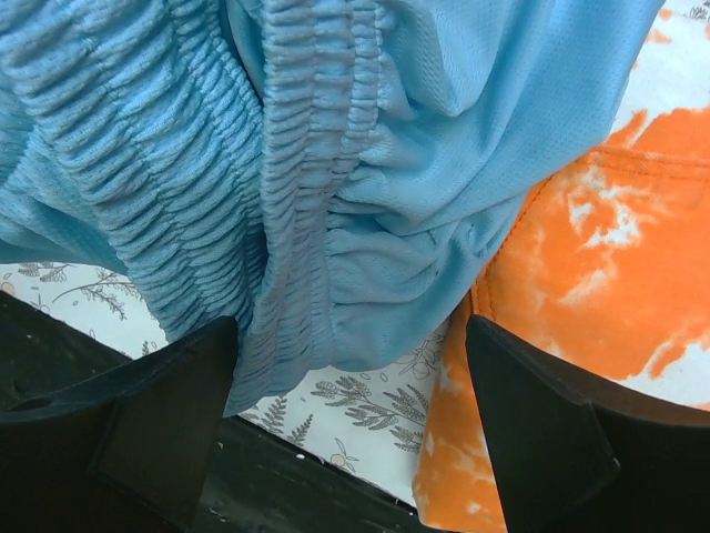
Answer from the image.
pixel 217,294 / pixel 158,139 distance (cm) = 5.0
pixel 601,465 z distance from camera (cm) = 6.9
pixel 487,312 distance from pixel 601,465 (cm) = 12.6
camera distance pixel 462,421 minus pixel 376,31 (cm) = 8.3
